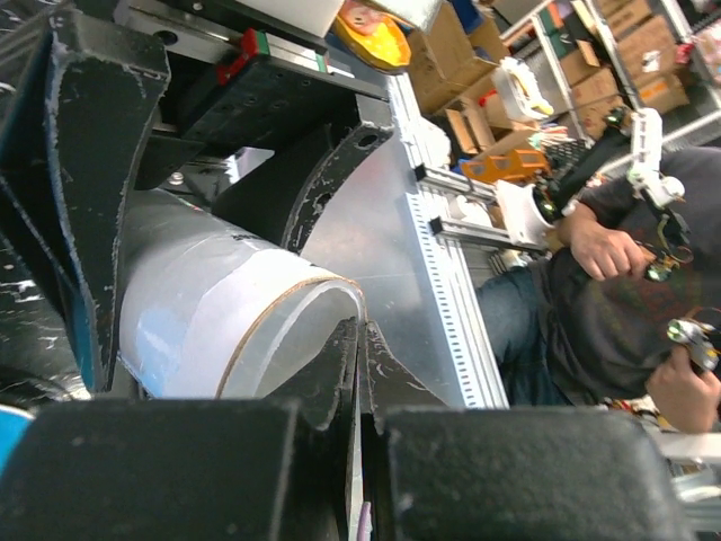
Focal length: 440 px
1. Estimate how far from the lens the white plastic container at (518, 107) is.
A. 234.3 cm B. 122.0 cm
A. 234.3 cm
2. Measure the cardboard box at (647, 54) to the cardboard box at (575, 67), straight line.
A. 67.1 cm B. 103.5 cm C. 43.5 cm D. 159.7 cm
C. 43.5 cm
